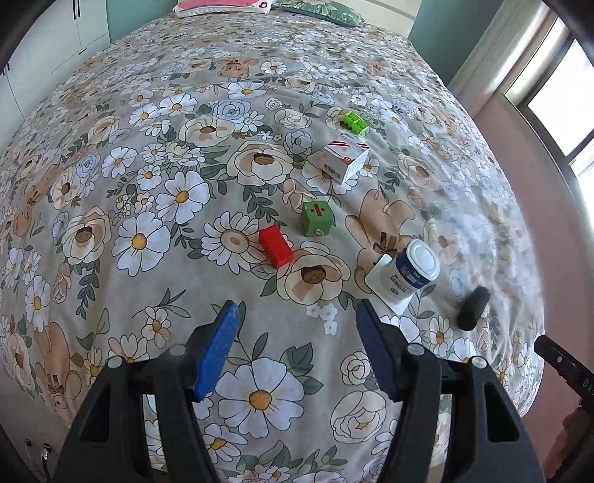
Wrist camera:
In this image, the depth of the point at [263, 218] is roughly 270 mm.
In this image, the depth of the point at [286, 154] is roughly 326 mm.
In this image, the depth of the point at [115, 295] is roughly 190 mm.
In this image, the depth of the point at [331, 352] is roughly 207 mm.
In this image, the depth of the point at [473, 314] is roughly 230 mm.
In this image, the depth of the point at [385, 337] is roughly 83 mm.
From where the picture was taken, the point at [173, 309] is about 203 mm away.
